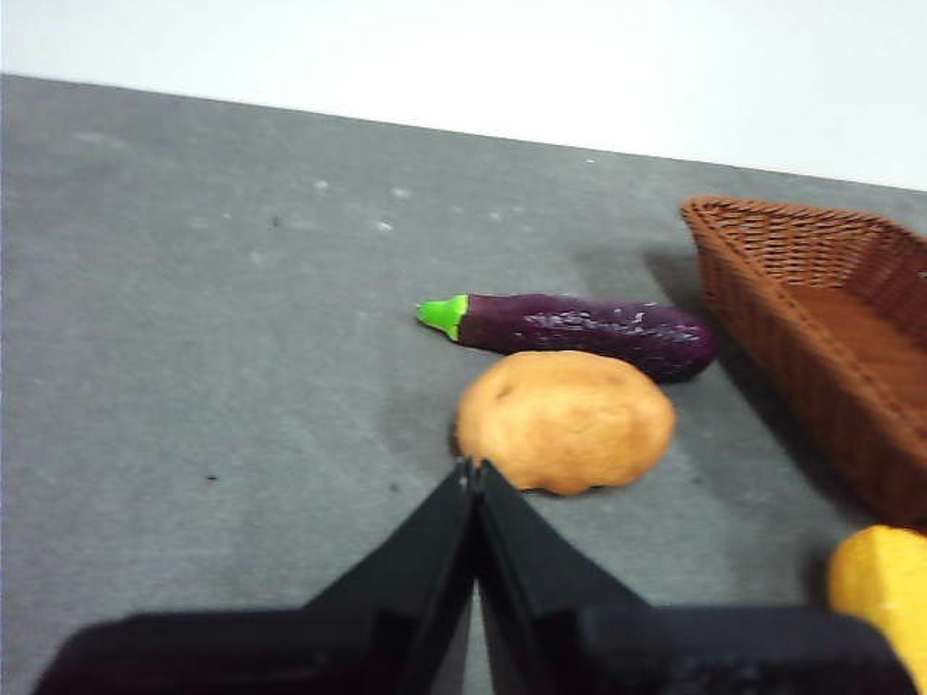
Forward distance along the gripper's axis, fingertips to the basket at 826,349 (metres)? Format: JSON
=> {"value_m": 0.185}
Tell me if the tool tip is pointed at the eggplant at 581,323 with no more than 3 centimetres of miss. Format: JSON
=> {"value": false}
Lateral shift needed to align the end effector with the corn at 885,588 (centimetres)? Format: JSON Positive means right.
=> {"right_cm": 14.6}
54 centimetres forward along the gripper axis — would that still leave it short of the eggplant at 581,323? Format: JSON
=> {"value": false}
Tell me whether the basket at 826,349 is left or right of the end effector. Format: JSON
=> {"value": "right"}
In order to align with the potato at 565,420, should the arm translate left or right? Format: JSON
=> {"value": "right"}
